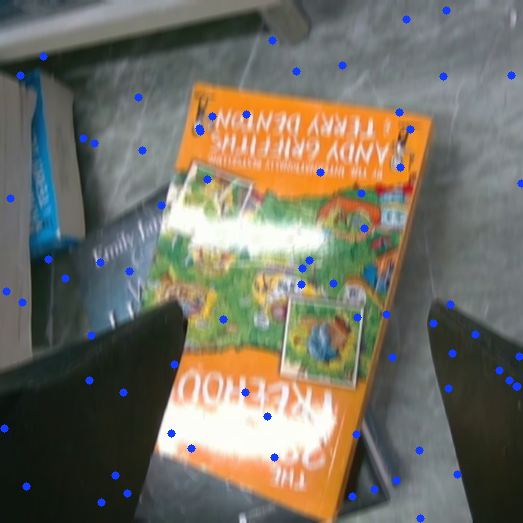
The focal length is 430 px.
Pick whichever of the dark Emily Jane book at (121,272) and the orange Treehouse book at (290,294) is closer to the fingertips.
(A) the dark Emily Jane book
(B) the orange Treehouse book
B
